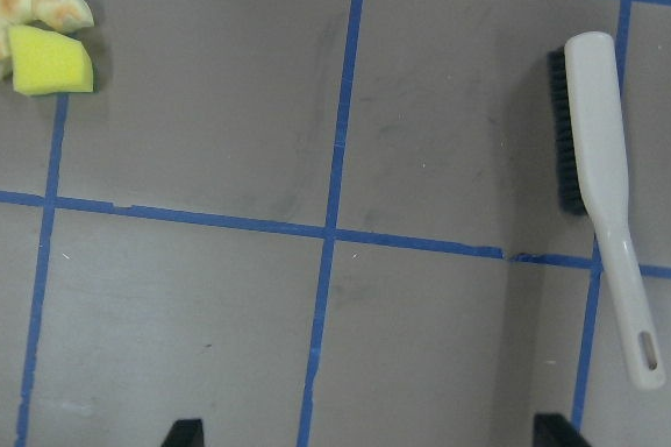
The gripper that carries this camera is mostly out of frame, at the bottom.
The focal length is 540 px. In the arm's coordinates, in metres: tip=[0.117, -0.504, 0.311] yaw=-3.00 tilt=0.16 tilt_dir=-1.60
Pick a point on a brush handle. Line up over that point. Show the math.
Brush handle: at (637, 331)
Where the gripper would land: (334, 319)
Gap right in the image ≈ 0.231 m
Gap up in the image ≈ -0.009 m
Image right, in the arm's axes = (cos(yaw), sin(yaw)) = (cos(-3.00), sin(-3.00)) = (-0.990, -0.141)
Image up, in the arm's axes = (-sin(yaw), cos(yaw)) = (0.141, -0.990)
Move = gap right * image right + gap up * image up = 0.231 * (-0.990, -0.141) + (-0.009) * (0.141, -0.990) = (-0.230, -0.024) m
Goal = tip + move = (0.117, -0.504) + (-0.230, -0.024) = (-0.113, -0.528) m
Length of the move = sqrt((-0.230)^2 + (-0.024)^2) = 0.231 m
Lined up before moving (within 0.02 m)? 0.231 >= 0.02, so no
